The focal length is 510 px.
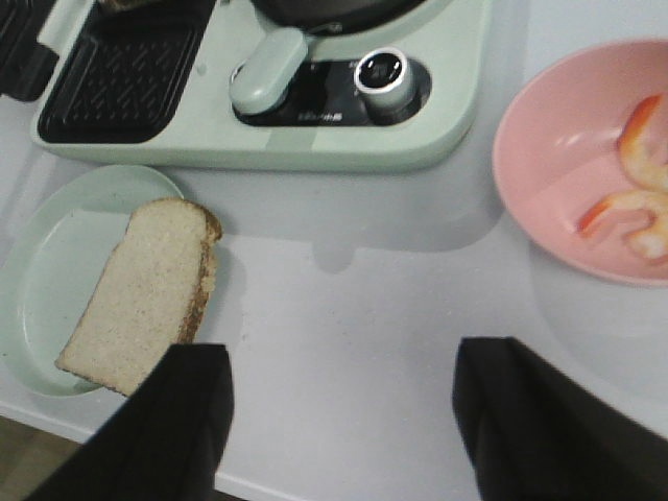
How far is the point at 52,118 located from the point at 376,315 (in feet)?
1.00

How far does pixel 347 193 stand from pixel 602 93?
16.3cm

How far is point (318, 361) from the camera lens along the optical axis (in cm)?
32.1

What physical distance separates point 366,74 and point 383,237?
10.4 centimetres

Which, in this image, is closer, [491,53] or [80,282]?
[491,53]

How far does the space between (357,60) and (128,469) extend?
28.8 cm

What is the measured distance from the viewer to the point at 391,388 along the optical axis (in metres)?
0.30

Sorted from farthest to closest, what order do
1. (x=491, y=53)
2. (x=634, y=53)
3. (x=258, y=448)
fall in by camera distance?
(x=491, y=53) > (x=258, y=448) > (x=634, y=53)

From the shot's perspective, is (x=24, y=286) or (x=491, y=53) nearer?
(x=491, y=53)

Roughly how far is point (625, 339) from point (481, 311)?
0.07 metres

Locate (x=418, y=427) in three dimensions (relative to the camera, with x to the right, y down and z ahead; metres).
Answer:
(0.048, 0.105, 0.286)

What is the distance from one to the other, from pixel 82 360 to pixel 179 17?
265mm

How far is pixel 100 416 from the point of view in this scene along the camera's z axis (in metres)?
0.37

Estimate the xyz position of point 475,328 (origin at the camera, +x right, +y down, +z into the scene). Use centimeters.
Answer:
(8.2, 5.1, 29.4)

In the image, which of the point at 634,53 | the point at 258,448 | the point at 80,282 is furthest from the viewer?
the point at 80,282

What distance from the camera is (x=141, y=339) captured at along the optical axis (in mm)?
341

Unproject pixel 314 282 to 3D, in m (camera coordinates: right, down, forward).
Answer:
(-0.011, 0.029, 0.342)

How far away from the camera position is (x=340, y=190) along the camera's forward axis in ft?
1.18

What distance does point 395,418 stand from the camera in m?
0.29

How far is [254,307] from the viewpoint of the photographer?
1.155ft

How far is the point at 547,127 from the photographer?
283 mm

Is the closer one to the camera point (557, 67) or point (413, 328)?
point (557, 67)

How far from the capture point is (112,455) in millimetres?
75
